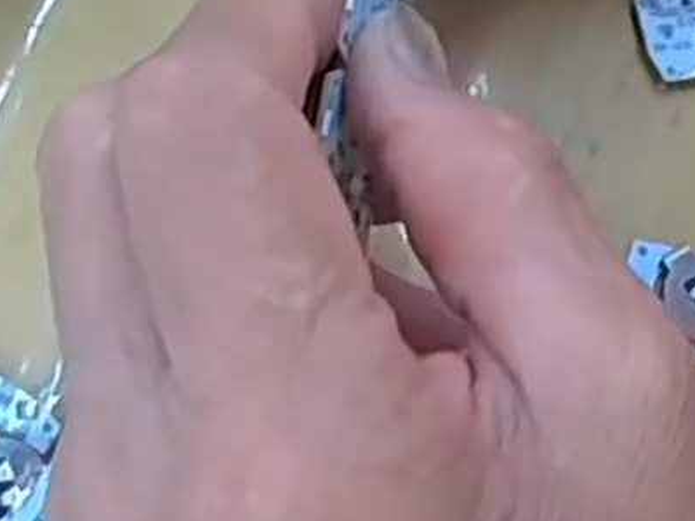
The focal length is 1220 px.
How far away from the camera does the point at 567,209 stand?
16.0 centimetres

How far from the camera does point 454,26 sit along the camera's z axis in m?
0.254

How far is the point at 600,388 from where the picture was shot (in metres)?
0.149

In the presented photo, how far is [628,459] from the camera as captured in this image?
14.7 centimetres

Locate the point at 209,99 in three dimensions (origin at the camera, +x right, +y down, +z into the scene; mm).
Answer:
(-15, -18, 134)

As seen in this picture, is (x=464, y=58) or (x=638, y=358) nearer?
(x=638, y=358)

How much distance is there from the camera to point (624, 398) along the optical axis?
0.149 metres

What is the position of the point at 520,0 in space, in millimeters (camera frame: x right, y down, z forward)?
(36, -54, 255)

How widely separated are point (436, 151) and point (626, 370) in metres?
0.036

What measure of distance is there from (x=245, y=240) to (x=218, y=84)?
20 mm

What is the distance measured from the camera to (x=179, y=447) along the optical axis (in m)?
0.127

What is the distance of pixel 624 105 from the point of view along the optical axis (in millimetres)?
252

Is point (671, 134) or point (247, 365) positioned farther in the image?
point (671, 134)

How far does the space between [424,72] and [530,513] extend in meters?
0.065

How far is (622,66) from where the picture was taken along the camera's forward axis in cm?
25.3

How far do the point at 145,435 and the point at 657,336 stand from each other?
64mm

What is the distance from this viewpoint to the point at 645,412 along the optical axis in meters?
0.149

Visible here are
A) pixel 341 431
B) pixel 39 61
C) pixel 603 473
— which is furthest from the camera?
pixel 39 61

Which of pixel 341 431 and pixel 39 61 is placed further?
pixel 39 61

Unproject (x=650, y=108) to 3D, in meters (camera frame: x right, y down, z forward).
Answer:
(0.061, -0.031, 0.252)

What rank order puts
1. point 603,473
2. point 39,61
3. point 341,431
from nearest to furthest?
point 341,431 → point 603,473 → point 39,61

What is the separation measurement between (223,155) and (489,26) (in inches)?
5.34
